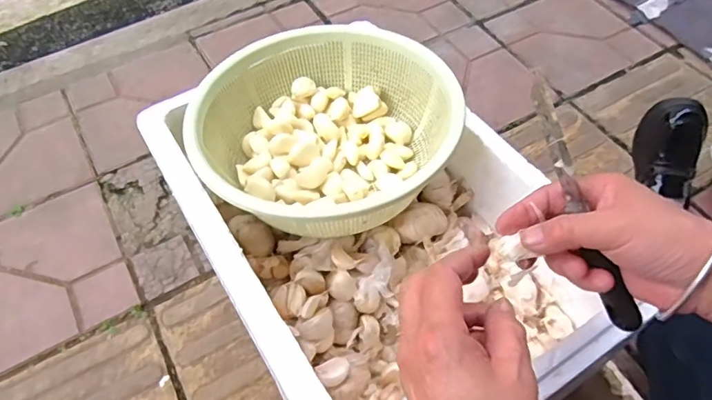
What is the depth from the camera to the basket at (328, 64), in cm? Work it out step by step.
Edge pixels: (183, 129), (463, 129)
True size across the line of sight ≈ 28.1 cm
Apparent size = 463 - 183 = 280 px
Focal length ≈ 530 px
Distance from the camera = focal length * true size / apparent size = 530 * 28.1 / 280 = 53.2 cm
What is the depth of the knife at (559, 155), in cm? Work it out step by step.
Edge pixels: (533, 72), (635, 331)
True size across the line of sight ≈ 17.8 cm
Apparent size = sqrt((635 - 533)^2 + (331 - 72)^2) = 278 px
Distance from the camera = focal length * true size / apparent size = 530 * 17.8 / 278 = 33.9 cm
